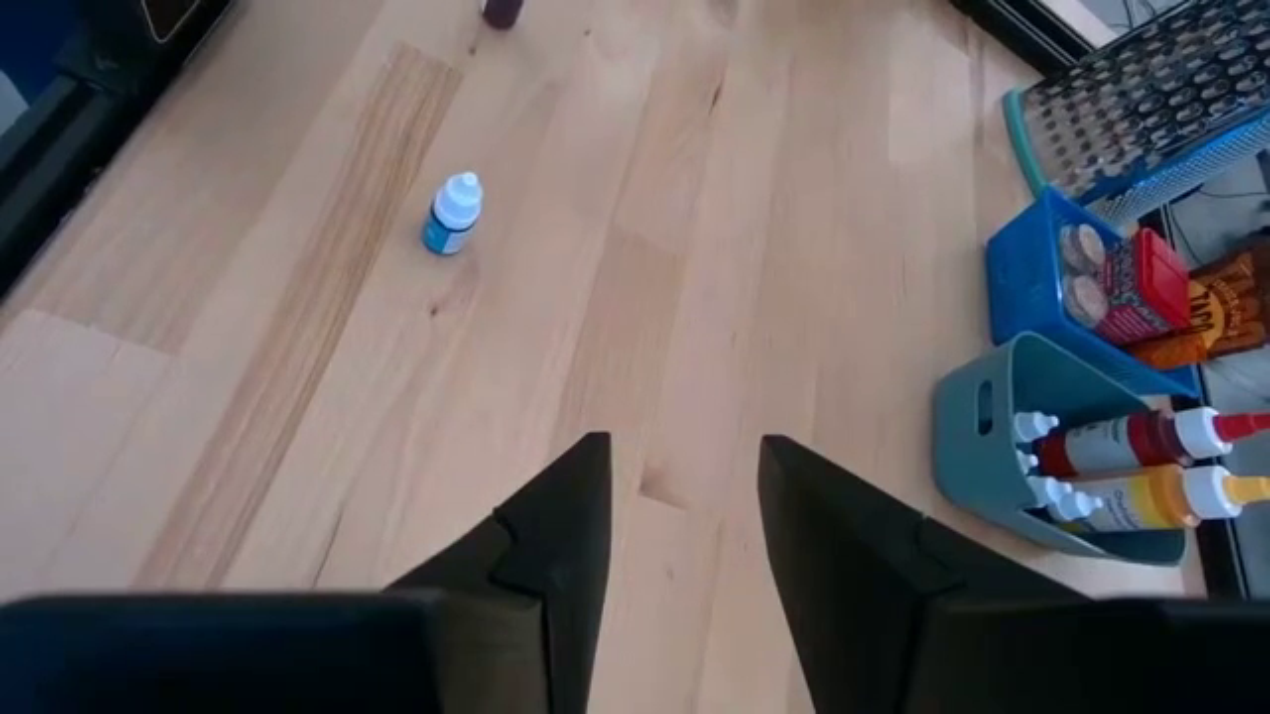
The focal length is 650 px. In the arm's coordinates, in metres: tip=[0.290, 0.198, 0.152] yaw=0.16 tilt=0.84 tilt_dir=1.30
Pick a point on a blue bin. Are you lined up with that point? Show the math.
Blue bin: pixel (1024, 264)
Where the gripper would land, going straight down: (473, 547)
Gap right in the picture ≈ 0.353 m
Gap up in the picture ≈ 0.200 m
Picture right, in the arm's axes = (cos(yaw), sin(yaw)) = (cos(0.16), sin(0.16)) = (0.987, 0.159)
Picture up, in the arm's axes = (-sin(yaw), cos(yaw)) = (-0.159, 0.987)
Move = gap right × picture right + gap up × picture up = 0.353 × (0.987, 0.159) + 0.200 × (-0.159, 0.987) = (0.317, 0.254) m
Goal = tip + move = (0.290, 0.198) + (0.317, 0.254) = (0.607, 0.452) m
Length of the move = √(0.317² + 0.254²) = 0.406 m
Lined up (within 0.02 m)? 0.406 ≥ 0.02, so no
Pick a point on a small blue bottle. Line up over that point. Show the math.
Small blue bottle: pixel (457, 205)
Where the gripper would land, going straight down: (473, 547)
Gap right in the picture ≈ -0.027 m
Gap up in the picture ≈ 0.125 m
Picture right, in the arm's axes = (cos(yaw), sin(yaw)) = (cos(0.16), sin(0.16)) = (0.987, 0.159)
Picture up, in the arm's axes = (-sin(yaw), cos(yaw)) = (-0.159, 0.987)
Move = gap right × picture right + gap up × picture up = -0.027 × (0.987, 0.159) + 0.125 × (-0.159, 0.987) = (-0.047, 0.119) m
Goal = tip + move = (0.290, 0.198) + (-0.047, 0.119) = (0.243, 0.317) m
Length of the move = √((-0.047)² + 0.119²) = 0.128 m
Lined up before moving (within 0.02 m)? 0.128 ≥ 0.02, so no
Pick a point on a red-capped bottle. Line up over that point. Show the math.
Red-capped bottle: pixel (1147, 437)
Where the gripper would land, going straight down: (473, 547)
Gap right in the picture ≈ 0.374 m
Gap up in the picture ≈ 0.072 m
Picture right, in the arm's axes = (cos(yaw), sin(yaw)) = (cos(0.16), sin(0.16)) = (0.987, 0.159)
Picture up, in the arm's axes = (-sin(yaw), cos(yaw)) = (-0.159, 0.987)
Move = gap right × picture right + gap up × picture up = 0.374 × (0.987, 0.159) + 0.072 × (-0.159, 0.987) = (0.358, 0.131) m
Goal = tip + move = (0.290, 0.198) + (0.358, 0.131) = (0.648, 0.329) m
Length of the move = √(0.358² + 0.131²) = 0.381 m
Lined up before moving (within 0.02 m)? 0.381 ≥ 0.02, so no
